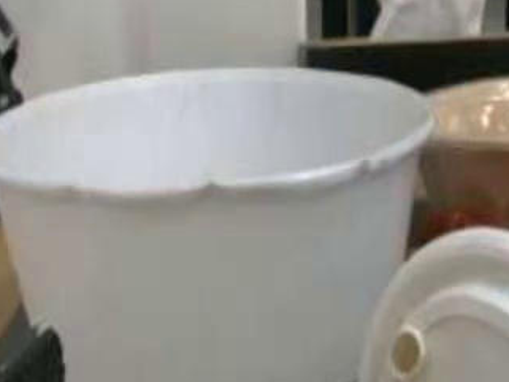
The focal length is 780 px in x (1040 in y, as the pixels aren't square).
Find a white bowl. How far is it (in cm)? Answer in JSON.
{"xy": [203, 222], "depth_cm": 29.2}
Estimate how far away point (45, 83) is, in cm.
78.6
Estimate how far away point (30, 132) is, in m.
0.417
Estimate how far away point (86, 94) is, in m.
0.457
